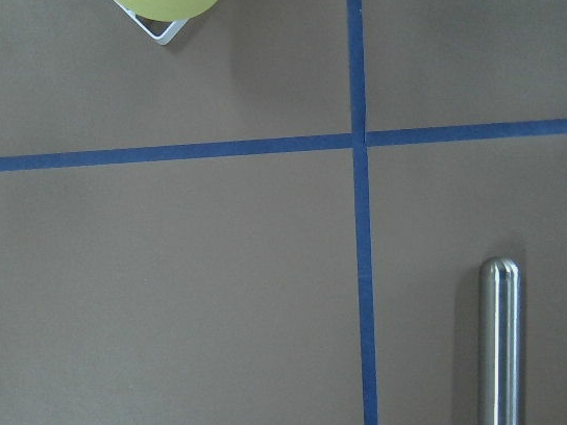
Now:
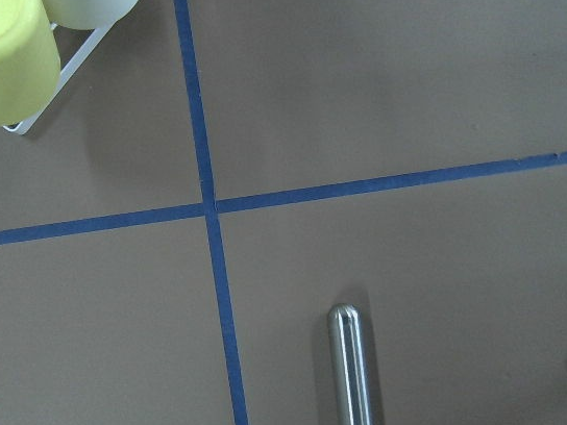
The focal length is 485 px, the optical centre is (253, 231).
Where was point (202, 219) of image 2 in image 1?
[349, 151]
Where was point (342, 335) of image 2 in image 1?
[497, 292]
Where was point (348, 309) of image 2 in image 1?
[507, 264]
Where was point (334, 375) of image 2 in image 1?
[477, 335]
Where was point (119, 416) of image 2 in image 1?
[241, 353]
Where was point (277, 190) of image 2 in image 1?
[437, 124]
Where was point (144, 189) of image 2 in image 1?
[289, 113]
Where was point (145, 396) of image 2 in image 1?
[270, 335]
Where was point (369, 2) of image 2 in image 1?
out of view
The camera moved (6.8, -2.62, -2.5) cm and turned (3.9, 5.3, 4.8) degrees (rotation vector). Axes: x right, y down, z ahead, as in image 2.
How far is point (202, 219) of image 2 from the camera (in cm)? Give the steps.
In image 1: (349, 151)
Lens distortion: small
Without the rotation = (349, 151) rotated by (-3.9, -5.3, -4.8) degrees = (297, 180)
Parallax in x = 297 − 202 = 95 px
Pixels from centre = 297 − 253 = 44 px
Depth = (focal length × move right − pixels from centre × move ahead) ÷ parallax = (485 × 6.8 − 44 × (-2.5)) ÷ 95 = (3298 − (-110)) ÷ 95 = 3408 ÷ 95 = 35.9 cm
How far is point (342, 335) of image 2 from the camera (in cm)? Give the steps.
In image 1: (497, 292)
Lens distortion: small
Without the rotation = (497, 292) rotated by (-3.9, -5.3, -4.8) degrees = (451, 304)
Parallax in x = 451 − 342 = 109 px
Pixels from centre = 451 − 253 = 198 px
Depth = (focal length × move right − pixels from centre × move ahead) ÷ parallax = (485 × 6.8 − 198 × (-2.5)) ÷ 109 = (3298 − (-495)) ÷ 109 = 3793 ÷ 109 = 34.8 cm
